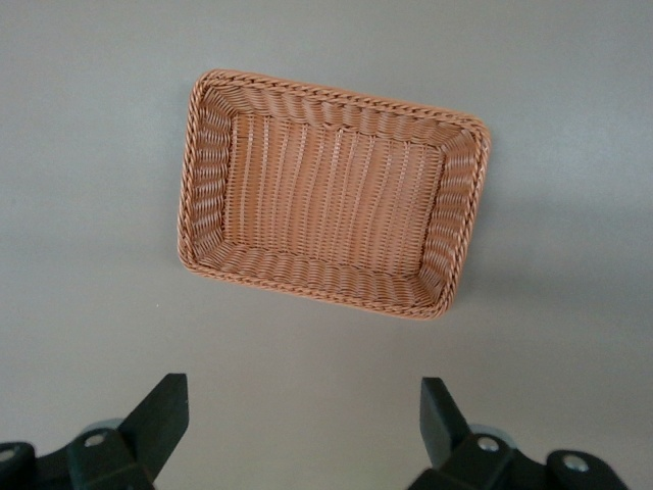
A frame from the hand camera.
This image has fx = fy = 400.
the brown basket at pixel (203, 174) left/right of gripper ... left
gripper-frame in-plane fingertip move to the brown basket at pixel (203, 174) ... 0.15 metres to the left, 0.13 metres up
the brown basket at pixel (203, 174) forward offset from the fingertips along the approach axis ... 0.33 metres
